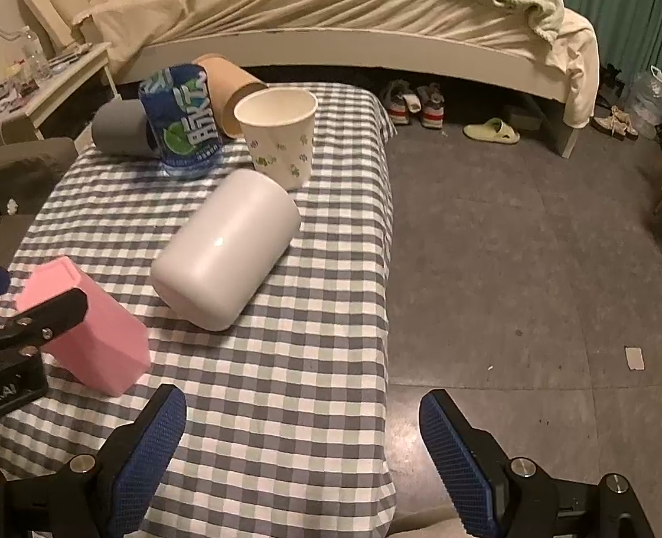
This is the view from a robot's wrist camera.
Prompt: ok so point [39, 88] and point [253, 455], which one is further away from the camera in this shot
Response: Point [39, 88].

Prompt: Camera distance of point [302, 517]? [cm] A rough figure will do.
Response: 18 cm.

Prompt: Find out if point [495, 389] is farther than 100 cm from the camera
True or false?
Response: False.

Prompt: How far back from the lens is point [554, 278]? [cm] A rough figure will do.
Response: 92 cm.

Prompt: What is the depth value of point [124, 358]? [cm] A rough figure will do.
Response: 21 cm.

